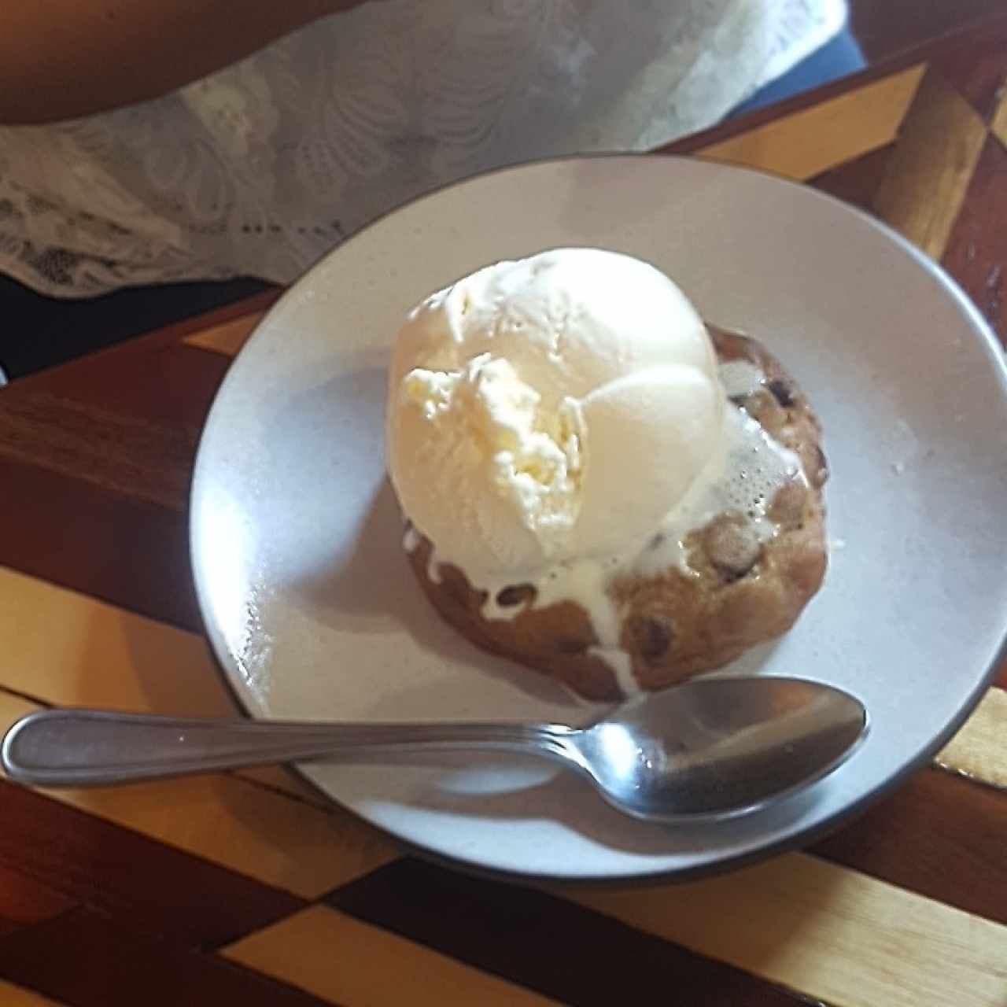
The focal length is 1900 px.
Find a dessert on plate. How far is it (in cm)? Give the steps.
Position in the image: (603, 474)
Edge pixels: (418, 305), (783, 632)
Span in pixels = sqrt((783 - 418)^2 + (632 - 305)^2) = 490 px
Real span ≈ 9.5 cm
Depth = focal length * real span / span in pixels = 1900 * 9.5 / 490 = 36.8 cm
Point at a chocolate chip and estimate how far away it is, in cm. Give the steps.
Position in the image: (731, 545)
Edge pixels: (722, 514), (741, 576)
Span in pixels = sqrt((741 - 722)^2 + (576 - 514)^2) = 65 px
Real span ≈ 1.3 cm
Depth = focal length * real span / span in pixels = 1900 * 1.3 / 65 = 38.0 cm
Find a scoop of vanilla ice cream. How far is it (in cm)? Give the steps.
Position in the image: (551, 409)
Edge pixels: (403, 509), (696, 315)
Span in pixels = sqrt((696 - 403)^2 + (509 - 315)^2) = 351 px
Real span ≈ 6.7 cm
Depth = focal length * real span / span in pixels = 1900 * 6.7 / 351 = 36.3 cm
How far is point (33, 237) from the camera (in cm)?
50.8
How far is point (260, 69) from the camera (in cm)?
45.9
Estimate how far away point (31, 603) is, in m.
0.411
